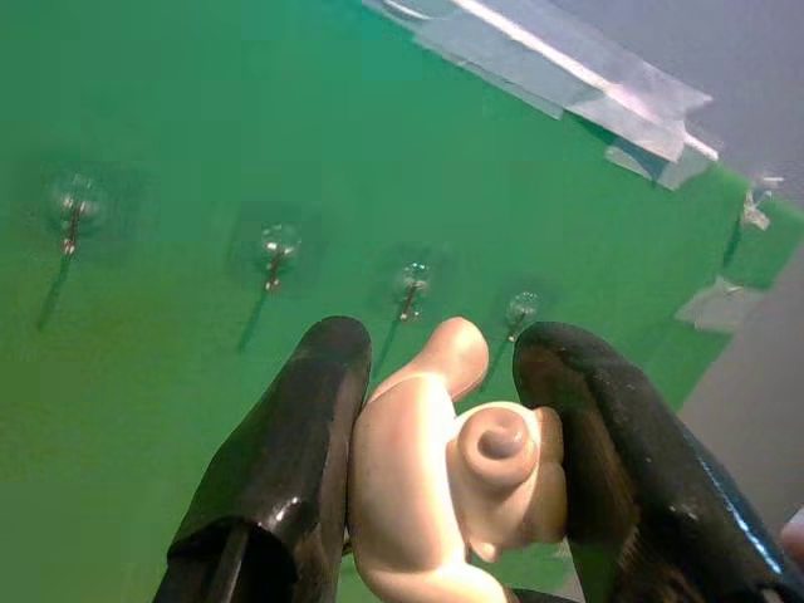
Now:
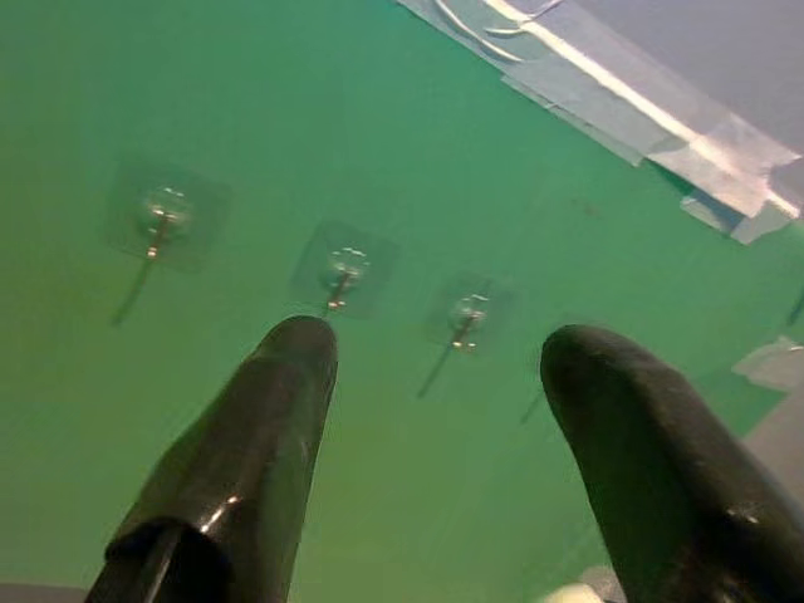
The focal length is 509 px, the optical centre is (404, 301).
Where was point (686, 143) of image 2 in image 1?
[602, 93]
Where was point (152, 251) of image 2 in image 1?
[69, 246]
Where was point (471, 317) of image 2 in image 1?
[414, 287]
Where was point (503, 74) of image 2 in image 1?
[413, 34]
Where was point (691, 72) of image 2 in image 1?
[598, 21]
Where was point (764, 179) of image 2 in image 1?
[681, 123]
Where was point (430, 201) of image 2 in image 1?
[355, 170]
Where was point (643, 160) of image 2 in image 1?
[564, 112]
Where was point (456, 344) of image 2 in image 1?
[403, 316]
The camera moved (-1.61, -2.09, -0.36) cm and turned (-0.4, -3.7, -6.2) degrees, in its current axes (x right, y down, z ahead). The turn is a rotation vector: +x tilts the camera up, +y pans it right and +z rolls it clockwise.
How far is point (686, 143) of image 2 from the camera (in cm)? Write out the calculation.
In image 1: (602, 93)
Lens distortion: small
Without the rotation = (602, 93) rotated by (0.4, 3.7, 6.2) degrees = (664, 108)
Shift in y = 108 - 143 = -35 px
Pixels from centre = 108 - 301 = -193 px
Depth = (focal length * move down - pixels from centre * move ahead) / shift = (509 * (-2.09) - (-193) * (-0.36)) / (-35) = (-1063.81 - 69.48) / (-35) = -1133.29 / (-35) = 32.4 cm
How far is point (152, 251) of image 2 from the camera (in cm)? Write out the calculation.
In image 1: (69, 246)
Lens distortion: small
Without the rotation = (69, 246) rotated by (0.4, 3.7, 6.2) degrees = (122, 212)
Shift in y = 212 - 251 = -39 px
Pixels from centre = 212 - 301 = -89 px
Depth = (focal length * move down - pixels from centre * move ahead) / shift = (509 * (-2.09) - (-89) * (-0.36)) / (-39) = (-1063.81 - 32.04) / (-39) = -1095.85 / (-39) = 28.1 cm
